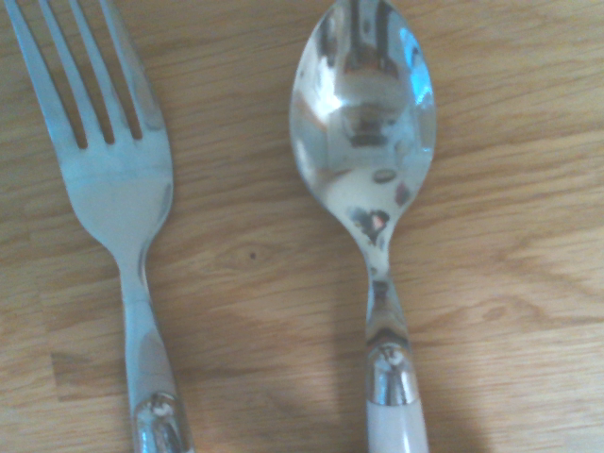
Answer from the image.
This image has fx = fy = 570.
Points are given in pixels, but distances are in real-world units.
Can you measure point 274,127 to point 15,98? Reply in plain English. Between point 274,127 and point 15,98, the distance is 67 millimetres.
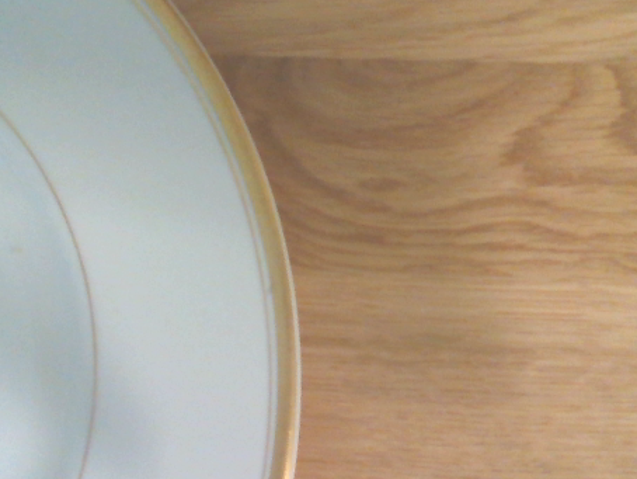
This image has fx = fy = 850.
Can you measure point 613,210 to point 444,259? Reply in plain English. Between point 613,210 and point 444,259, the distance is 41 millimetres.
